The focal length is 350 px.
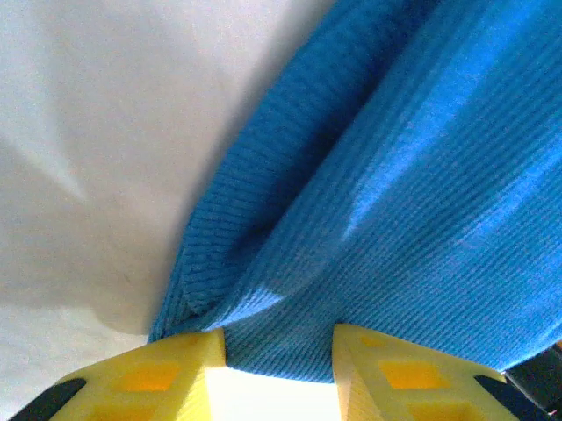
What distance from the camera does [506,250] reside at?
0.09 metres

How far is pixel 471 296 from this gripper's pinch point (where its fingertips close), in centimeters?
5.5

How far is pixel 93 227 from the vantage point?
6.1 centimetres

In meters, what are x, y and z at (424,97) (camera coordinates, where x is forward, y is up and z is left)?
(0.061, 0.020, -0.026)

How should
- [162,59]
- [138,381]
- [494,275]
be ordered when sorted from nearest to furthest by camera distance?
[162,59], [138,381], [494,275]

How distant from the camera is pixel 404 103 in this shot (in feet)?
0.20

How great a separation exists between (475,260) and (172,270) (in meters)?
0.08

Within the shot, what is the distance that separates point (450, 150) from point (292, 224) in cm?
3.8

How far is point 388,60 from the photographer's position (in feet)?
0.20

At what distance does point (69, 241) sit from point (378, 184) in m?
0.06

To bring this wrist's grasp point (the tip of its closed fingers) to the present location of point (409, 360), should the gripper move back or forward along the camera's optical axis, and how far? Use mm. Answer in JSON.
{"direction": "back", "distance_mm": 23}

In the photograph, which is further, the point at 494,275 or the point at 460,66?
the point at 494,275

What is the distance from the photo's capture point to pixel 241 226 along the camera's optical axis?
7.1cm

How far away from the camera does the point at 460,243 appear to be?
8.3cm

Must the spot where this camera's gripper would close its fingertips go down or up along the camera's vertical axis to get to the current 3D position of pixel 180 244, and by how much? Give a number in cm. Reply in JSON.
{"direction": "up", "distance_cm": 2.8}

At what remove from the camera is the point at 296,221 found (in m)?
0.07

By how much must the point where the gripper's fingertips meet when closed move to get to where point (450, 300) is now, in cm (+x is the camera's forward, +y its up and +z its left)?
(0.1, 1.1, -4.7)

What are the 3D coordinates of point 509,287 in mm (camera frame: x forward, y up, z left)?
(98, -22, -67)

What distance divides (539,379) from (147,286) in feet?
1.58

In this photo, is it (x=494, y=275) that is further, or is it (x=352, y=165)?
(x=494, y=275)

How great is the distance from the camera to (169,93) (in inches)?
2.06

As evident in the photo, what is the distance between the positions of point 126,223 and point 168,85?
1.06 inches

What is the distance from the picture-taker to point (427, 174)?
0.245 feet

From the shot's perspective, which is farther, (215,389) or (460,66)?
(215,389)

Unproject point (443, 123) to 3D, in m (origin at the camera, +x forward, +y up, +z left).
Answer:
(0.067, 0.017, -0.033)

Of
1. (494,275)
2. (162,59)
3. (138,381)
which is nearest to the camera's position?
(162,59)

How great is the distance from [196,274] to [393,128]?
0.05 metres
